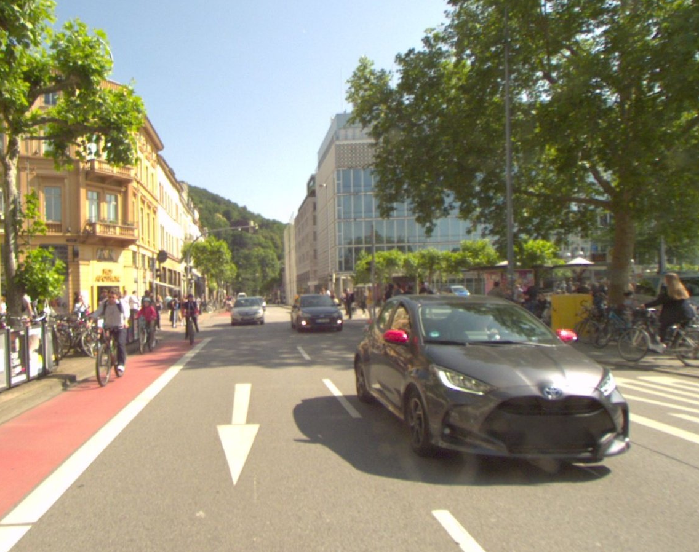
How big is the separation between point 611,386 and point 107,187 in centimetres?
3485

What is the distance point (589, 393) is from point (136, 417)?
23.4 feet

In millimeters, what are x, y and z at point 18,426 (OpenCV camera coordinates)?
(-4381, 1987, 6622)

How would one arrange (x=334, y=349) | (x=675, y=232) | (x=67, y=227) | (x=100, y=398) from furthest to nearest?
(x=67, y=227)
(x=675, y=232)
(x=334, y=349)
(x=100, y=398)

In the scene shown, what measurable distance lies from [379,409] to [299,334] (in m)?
14.9

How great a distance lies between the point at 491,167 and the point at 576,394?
15.9 m

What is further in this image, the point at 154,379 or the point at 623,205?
the point at 623,205

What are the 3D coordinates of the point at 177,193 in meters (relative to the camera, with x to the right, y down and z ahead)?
(-20.92, -9.82, 64.21)

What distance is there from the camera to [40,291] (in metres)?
11.4

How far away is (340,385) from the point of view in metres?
9.98

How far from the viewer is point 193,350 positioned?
646 inches

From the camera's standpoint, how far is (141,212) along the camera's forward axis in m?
42.1

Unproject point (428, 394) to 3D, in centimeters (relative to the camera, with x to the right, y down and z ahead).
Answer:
(69, 115, 561)

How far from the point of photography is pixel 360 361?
24.7 feet

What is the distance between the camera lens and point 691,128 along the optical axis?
23.6 m

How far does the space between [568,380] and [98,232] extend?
31.6m

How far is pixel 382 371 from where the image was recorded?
6392 mm

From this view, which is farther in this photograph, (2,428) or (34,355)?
(34,355)

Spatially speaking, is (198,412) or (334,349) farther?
(334,349)

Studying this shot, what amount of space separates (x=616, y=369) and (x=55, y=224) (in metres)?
33.0

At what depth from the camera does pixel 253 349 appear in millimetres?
15724

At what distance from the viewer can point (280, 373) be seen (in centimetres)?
1129

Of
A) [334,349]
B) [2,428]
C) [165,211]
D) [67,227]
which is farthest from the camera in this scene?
[165,211]
